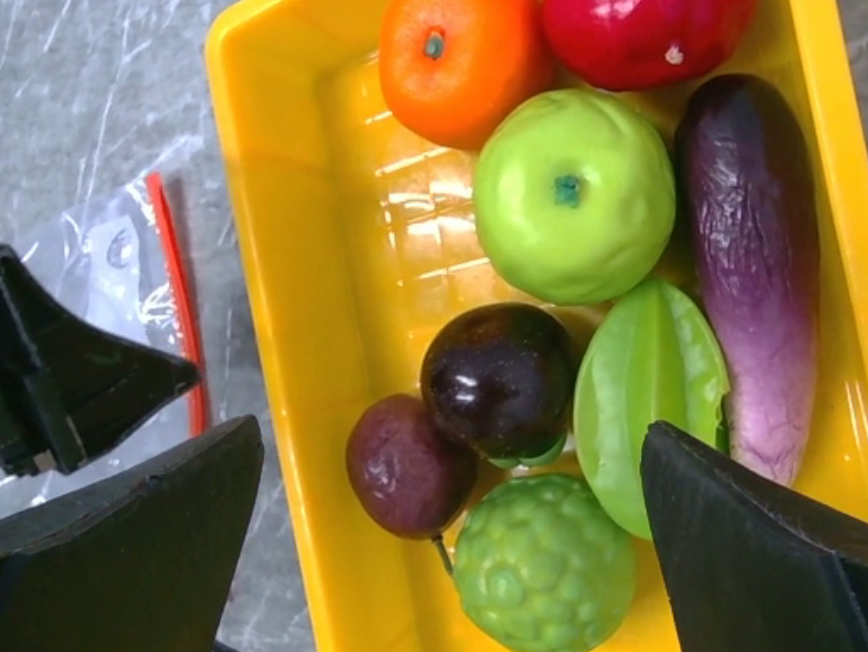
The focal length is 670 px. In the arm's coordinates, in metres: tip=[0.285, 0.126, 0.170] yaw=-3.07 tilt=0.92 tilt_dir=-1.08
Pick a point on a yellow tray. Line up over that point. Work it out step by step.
Yellow tray: at (352, 210)
Going straight down, the gripper lands at: (599, 385)
Gap right in the picture: about -0.145 m
Gap up in the picture: about 0.080 m
Picture right, in the arm's axes = (cos(yaw), sin(yaw)) = (cos(-3.07), sin(-3.07)) = (-0.997, -0.072)
Picture up, in the arm's axes = (-sin(yaw), cos(yaw)) = (0.072, -0.997)
Move = gap right * picture right + gap up * picture up = -0.145 * (-0.997, -0.072) + 0.080 * (0.072, -0.997) = (0.150, -0.069) m
Target = tip + move = (0.285, 0.126) + (0.150, -0.069) = (0.435, 0.057) m
Distance to move = sqrt(0.150^2 + (-0.069)^2) = 0.165 m
Lined up before moving (within 0.02 m)? 0.165 >= 0.02, so no
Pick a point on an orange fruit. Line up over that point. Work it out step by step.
Orange fruit: at (462, 49)
Going straight down, the gripper lands at: (599, 385)
Gap right in the picture: about -0.052 m
Gap up in the picture: about 0.127 m
Picture right, in the arm's axes = (cos(yaw), sin(yaw)) = (cos(-3.07), sin(-3.07)) = (-0.997, -0.072)
Picture up, in the arm's axes = (-sin(yaw), cos(yaw)) = (0.072, -0.997)
Move = gap right * picture right + gap up * picture up = -0.052 * (-0.997, -0.072) + 0.127 * (0.072, -0.997) = (0.061, -0.123) m
Target = tip + move = (0.285, 0.126) + (0.061, -0.123) = (0.346, 0.003) m
Distance to move = sqrt(0.061^2 + (-0.123)^2) = 0.137 m
Lined up before moving (within 0.02 m)? 0.137 >= 0.02, so no
